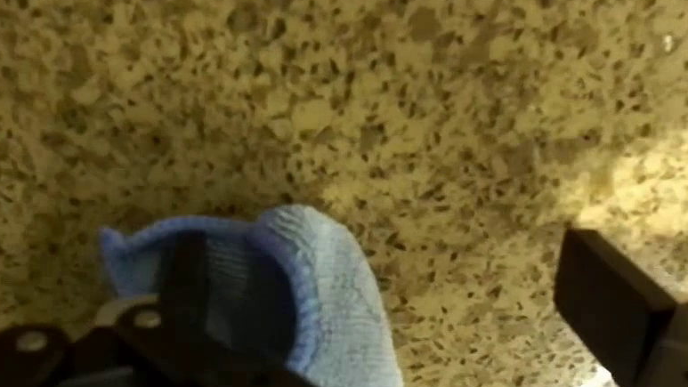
[request] Tell me how far into the scene pixel 37,366 sits, measured from the camera. Round it.
[reply] About 4 inches.
[request] Tell me how far into the scene pixel 117,65 sits, measured from the camera. Round it.
[reply] About 6 inches.
[request] Tell me how far into the scene pixel 472,4 sits, measured from the camera. Round it.
[reply] About 6 inches.
[request] Tell me how far into the scene pixel 485,44 sits, measured from the camera. Round it.
[reply] About 6 inches.
[request] Tell me how far into the scene pixel 139,103 sits, measured from the camera. Round it.
[reply] About 6 inches.
